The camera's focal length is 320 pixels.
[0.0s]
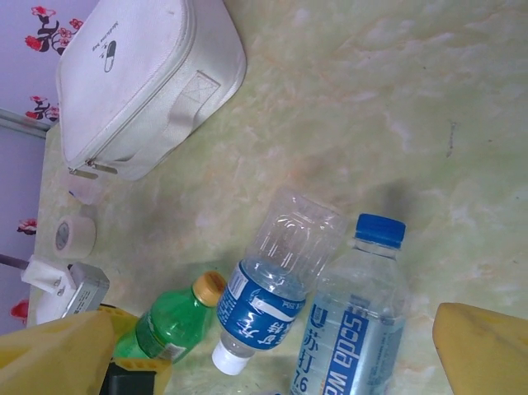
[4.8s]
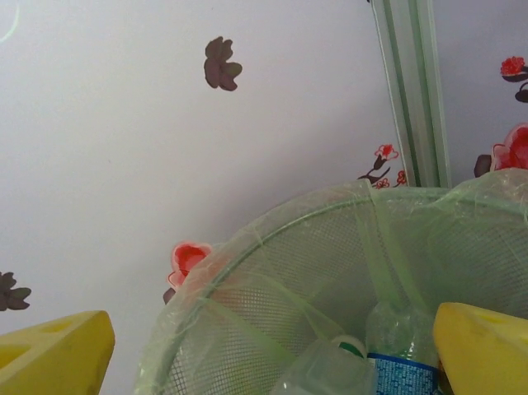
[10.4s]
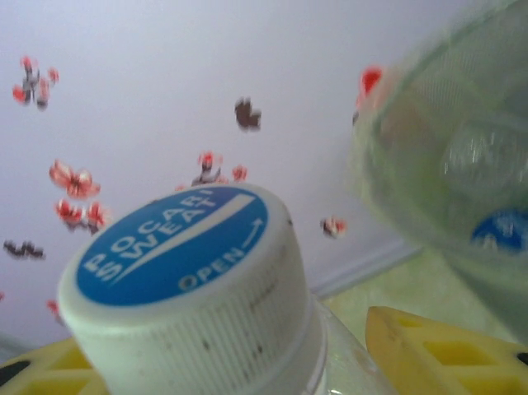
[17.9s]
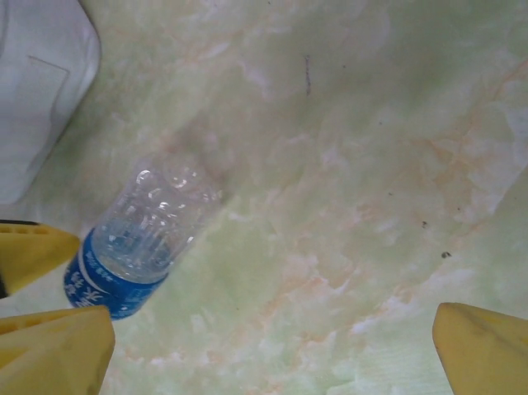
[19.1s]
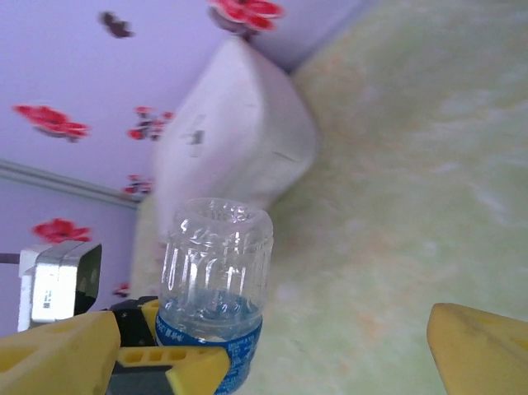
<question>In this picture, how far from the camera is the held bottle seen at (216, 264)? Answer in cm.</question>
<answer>That's 18.9 cm.</answer>
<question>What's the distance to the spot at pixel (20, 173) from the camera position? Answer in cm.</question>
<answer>Close to 70.1 cm.</answer>
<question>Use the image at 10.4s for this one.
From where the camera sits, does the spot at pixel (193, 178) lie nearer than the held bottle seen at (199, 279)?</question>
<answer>No</answer>
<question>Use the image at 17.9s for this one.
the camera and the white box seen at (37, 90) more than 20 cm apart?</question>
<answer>Yes</answer>
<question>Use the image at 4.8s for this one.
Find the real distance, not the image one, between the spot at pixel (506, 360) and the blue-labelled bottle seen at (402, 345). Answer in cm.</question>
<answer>Approximately 24.6 cm.</answer>
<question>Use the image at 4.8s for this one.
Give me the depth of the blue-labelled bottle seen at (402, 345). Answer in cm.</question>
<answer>Close to 28.1 cm.</answer>
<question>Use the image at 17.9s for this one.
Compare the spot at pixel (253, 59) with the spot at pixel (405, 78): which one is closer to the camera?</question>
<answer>That's the spot at pixel (405, 78).</answer>
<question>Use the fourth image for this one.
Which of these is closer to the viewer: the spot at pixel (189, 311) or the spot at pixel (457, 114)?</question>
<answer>The nearer one is the spot at pixel (457, 114).</answer>
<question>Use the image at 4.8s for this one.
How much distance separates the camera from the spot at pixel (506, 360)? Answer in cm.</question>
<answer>The spot at pixel (506, 360) sits about 6.6 cm away.</answer>
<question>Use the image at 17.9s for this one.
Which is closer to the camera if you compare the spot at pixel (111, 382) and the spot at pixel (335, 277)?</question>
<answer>The spot at pixel (335, 277) is the nearer one.</answer>
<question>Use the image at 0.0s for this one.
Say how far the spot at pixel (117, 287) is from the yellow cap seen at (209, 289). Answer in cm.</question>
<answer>That's roughly 22.7 cm.</answer>
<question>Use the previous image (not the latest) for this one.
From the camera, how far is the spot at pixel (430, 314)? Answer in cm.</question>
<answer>Its depth is about 16.6 cm.</answer>
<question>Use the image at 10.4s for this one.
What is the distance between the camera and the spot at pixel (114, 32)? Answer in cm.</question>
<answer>The spot at pixel (114, 32) sits about 34.7 cm away.</answer>
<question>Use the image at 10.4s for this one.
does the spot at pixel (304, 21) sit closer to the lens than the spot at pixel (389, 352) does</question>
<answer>No</answer>
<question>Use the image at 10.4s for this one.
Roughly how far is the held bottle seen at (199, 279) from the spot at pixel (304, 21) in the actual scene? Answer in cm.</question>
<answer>Looks like 35.3 cm.</answer>
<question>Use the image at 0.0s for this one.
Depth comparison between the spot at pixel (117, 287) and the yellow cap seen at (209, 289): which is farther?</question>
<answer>The spot at pixel (117, 287), it's more distant.</answer>
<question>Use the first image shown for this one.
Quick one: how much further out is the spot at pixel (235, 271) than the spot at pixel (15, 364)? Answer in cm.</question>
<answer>Estimated 19.3 cm.</answer>
